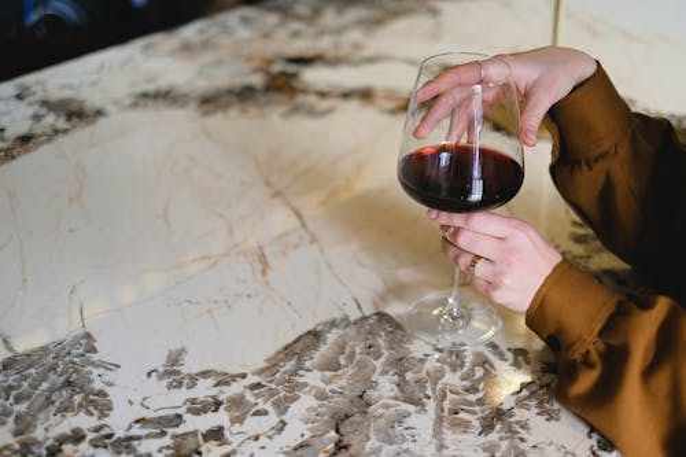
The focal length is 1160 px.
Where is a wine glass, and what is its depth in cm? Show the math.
Position in the image: (458, 173)
Edges: (450, 346), (467, 52)
Apparent size = sqrt((467 - 450)^2 + (346 - 52)^2) = 294 px
Actual size ≈ 22.0 cm
Depth = focal length * actual size / apparent size = 1160 * 22.0 / 294 = 86.8 cm
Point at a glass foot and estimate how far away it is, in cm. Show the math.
Position in the image: (452, 327)
Edges: (398, 319), (500, 321)
Apparent size = sqrt((500 - 398)^2 + (321 - 319)^2) = 102 px
Actual size ≈ 8.1 cm
Depth = focal length * actual size / apparent size = 1160 * 8.1 / 102 = 92.1 cm
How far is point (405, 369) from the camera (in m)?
0.886
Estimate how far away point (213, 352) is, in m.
0.902
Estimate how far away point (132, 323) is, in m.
0.930
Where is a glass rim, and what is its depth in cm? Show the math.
Position in the image: (475, 59)
Edges: (421, 59), (511, 72)
Apparent size = sqrt((511 - 421)^2 + (72 - 59)^2) = 91 px
Actual size ≈ 7.3 cm
Depth = focal length * actual size / apparent size = 1160 * 7.3 / 91 = 93.1 cm
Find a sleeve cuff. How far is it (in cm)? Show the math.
Position in the image: (570, 309)
Edges: (553, 350), (585, 273)
Apparent size = sqrt((585 - 553)^2 + (350 - 273)^2) = 83 px
Actual size ≈ 6.2 cm
Depth = focal length * actual size / apparent size = 1160 * 6.2 / 83 = 86.7 cm
